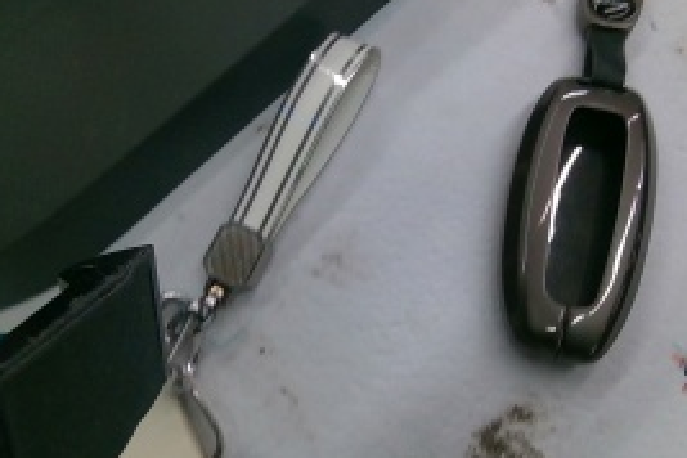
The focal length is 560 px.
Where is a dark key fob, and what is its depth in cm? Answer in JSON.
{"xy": [580, 204], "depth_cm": 16.0}
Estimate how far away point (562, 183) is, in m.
0.16
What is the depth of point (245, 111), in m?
0.19
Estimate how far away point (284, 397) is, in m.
0.16
